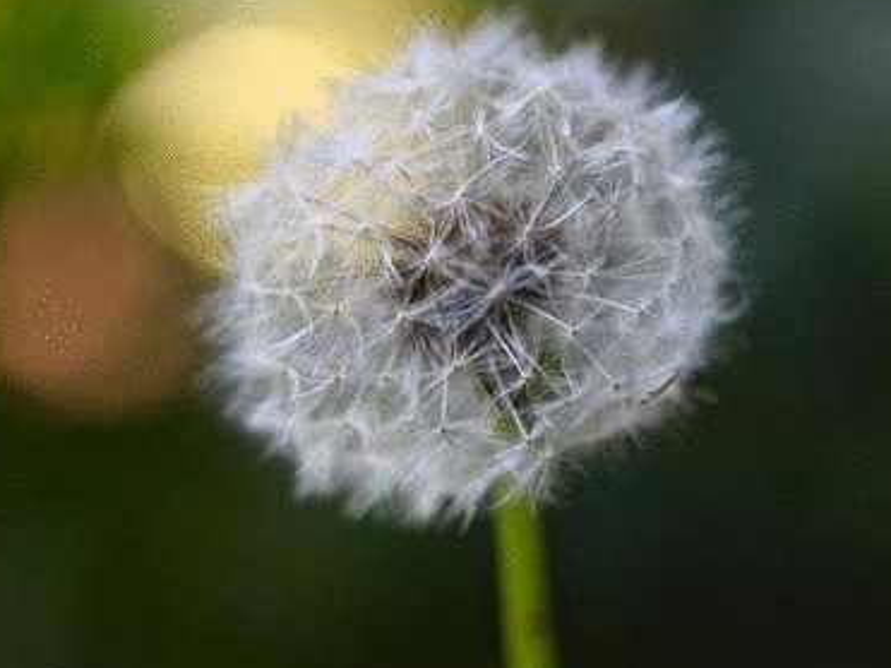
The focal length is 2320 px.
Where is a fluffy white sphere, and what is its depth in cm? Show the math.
Position in the image: (471, 275)
Endpoints: (236, 414), (692, 140)
Apparent size = sqrt((692 - 236)^2 + (414 - 140)^2) = 532 px
Physical size: about 4.4 cm
Depth = focal length * physical size / apparent size = 2320 * 4.4 / 532 = 19.2 cm
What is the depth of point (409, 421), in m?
0.188
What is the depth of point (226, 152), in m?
0.249
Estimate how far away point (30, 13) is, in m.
0.242
